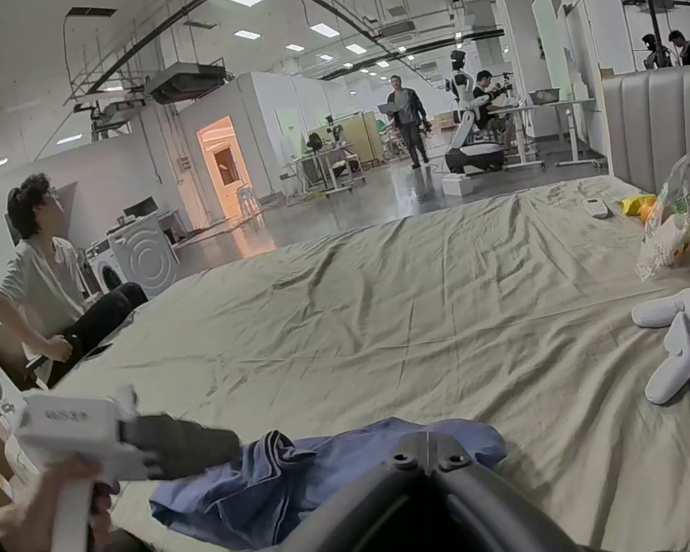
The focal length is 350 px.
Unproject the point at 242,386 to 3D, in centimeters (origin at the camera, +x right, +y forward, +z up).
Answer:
(-18.8, 59.2, -19.0)

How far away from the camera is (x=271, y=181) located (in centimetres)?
742.2

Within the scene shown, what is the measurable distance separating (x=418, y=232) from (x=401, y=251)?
0.149 meters

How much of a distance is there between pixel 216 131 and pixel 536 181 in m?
6.956

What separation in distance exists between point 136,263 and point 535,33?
6.318 metres

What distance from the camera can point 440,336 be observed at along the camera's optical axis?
0.525m

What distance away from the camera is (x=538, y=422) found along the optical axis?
315 mm

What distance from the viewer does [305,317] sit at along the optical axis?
0.750 m

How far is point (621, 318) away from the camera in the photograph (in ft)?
1.260

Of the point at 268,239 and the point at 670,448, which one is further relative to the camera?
the point at 268,239

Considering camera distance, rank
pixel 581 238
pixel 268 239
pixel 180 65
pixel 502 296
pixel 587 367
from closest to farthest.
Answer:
pixel 587 367, pixel 502 296, pixel 581 238, pixel 268 239, pixel 180 65

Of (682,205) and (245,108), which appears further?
(245,108)

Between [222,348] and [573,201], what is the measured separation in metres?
0.993

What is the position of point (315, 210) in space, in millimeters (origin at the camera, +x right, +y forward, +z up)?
(-466, 5334, 1001)

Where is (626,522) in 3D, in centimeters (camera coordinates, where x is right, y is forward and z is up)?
(22.1, 17.6, -21.2)

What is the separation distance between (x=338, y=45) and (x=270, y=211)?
405.4 centimetres

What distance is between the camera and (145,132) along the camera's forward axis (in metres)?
7.162

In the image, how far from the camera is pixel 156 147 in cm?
723.8

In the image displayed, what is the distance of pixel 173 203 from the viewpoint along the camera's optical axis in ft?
24.968

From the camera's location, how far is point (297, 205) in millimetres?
6379

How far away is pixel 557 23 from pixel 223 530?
4.616 m

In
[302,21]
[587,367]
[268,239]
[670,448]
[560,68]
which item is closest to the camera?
[670,448]
